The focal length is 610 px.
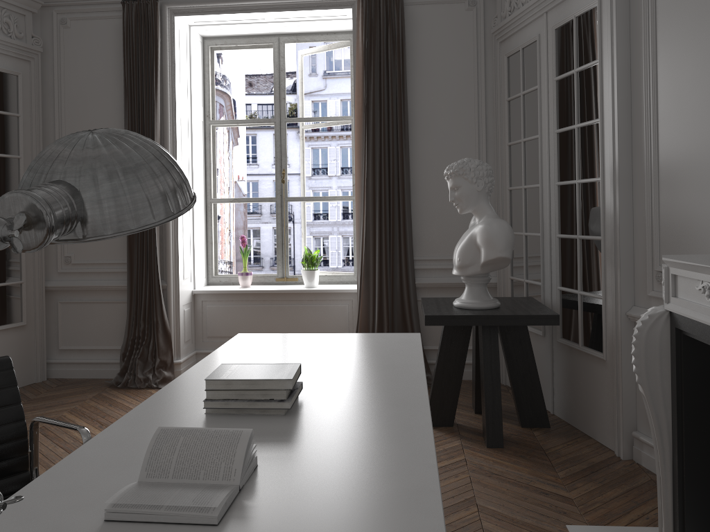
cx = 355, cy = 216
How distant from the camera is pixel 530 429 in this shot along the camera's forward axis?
3.74m

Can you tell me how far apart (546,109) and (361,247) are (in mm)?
1722

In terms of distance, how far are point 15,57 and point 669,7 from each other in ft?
15.2

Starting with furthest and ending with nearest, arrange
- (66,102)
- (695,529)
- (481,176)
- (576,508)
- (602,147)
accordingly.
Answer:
(66,102)
(481,176)
(602,147)
(576,508)
(695,529)

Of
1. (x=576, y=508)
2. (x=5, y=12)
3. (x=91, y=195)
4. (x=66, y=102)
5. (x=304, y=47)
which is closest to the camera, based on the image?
(x=91, y=195)

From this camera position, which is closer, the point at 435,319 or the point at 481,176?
the point at 435,319

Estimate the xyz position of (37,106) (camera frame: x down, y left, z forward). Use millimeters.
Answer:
(-906, 2618, 5048)

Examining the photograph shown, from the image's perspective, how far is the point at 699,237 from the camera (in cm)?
280

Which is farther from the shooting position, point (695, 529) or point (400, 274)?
point (400, 274)

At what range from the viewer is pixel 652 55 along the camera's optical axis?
10.1 ft

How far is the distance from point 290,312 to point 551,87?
9.36ft

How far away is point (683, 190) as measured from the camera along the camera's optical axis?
2891 mm

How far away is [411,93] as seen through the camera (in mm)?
4925

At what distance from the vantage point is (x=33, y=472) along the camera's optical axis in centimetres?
184

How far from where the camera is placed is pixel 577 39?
12.0 feet

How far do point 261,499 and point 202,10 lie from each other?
4.56 meters

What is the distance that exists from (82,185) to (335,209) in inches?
309

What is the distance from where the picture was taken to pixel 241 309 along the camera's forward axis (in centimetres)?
540

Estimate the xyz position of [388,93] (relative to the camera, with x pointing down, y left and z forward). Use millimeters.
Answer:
(-973, -267, 4866)

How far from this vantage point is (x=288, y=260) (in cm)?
568

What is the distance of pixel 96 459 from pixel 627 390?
2750 millimetres

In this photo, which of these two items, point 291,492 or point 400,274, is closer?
point 291,492

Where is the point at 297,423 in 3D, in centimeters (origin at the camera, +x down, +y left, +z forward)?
(58, 16, 170)
